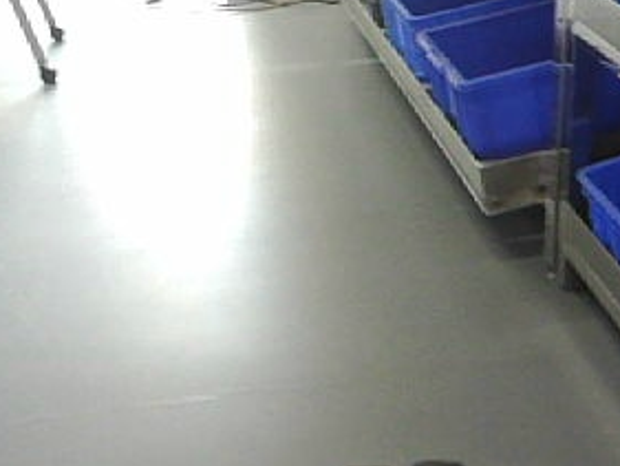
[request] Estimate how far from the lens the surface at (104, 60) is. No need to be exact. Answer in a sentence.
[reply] Judging by eye, the surface at (104, 60) is 3.4 meters from the camera.
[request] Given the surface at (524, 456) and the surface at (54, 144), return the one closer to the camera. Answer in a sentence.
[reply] Comparing the surface at (524, 456) and the surface at (54, 144), the smaller distance from the camera belongs to the surface at (524, 456).
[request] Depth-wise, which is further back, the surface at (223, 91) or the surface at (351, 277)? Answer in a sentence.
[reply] Between the surface at (223, 91) and the surface at (351, 277), the more distant from the lens is the surface at (223, 91).
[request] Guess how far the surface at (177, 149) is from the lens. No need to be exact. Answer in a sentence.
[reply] The surface at (177, 149) has a depth from the camera of 2.8 meters.
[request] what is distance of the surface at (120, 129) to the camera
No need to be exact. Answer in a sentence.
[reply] From the viewpoint of this photo, the surface at (120, 129) is 2.9 meters away.
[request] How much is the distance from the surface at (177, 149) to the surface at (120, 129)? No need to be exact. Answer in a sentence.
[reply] From the surface at (177, 149) to the surface at (120, 129) it is 0.2 meters.
